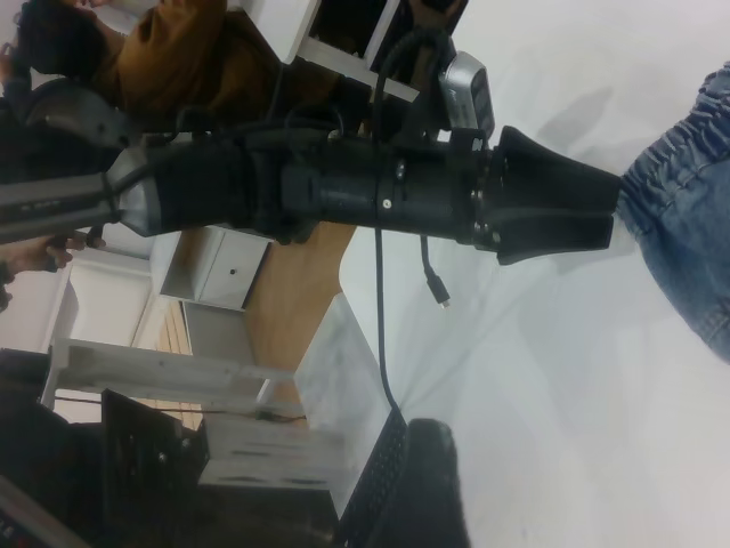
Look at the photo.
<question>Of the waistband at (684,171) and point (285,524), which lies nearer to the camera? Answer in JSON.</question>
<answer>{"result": "waistband at (684,171)"}</answer>
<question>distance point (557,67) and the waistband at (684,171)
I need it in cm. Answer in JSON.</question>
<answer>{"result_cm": 21.4}</answer>
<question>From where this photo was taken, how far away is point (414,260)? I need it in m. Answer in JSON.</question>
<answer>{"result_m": 0.709}</answer>
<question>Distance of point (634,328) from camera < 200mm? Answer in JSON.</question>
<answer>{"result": false}</answer>
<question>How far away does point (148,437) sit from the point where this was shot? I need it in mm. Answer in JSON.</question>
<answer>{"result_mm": 1203}</answer>
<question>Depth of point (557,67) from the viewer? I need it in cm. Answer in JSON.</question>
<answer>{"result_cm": 58.1}</answer>
